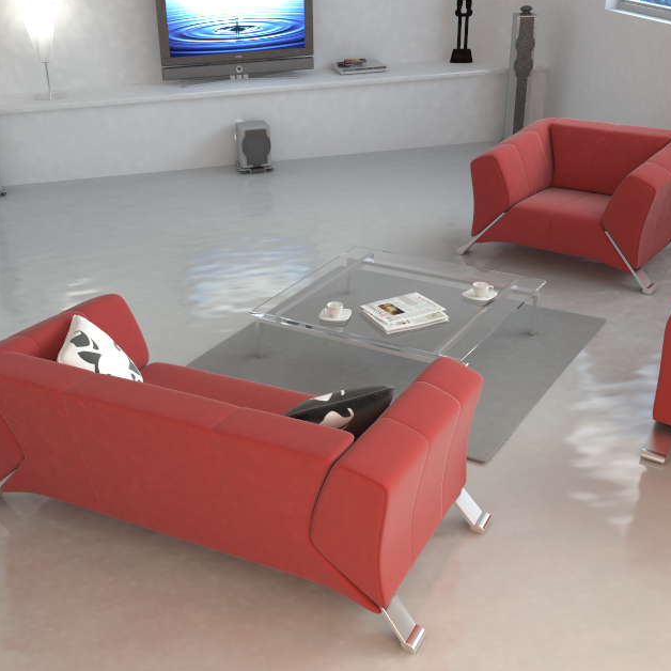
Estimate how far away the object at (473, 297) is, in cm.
485.8
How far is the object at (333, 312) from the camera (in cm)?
470.9
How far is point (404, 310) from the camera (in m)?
4.691
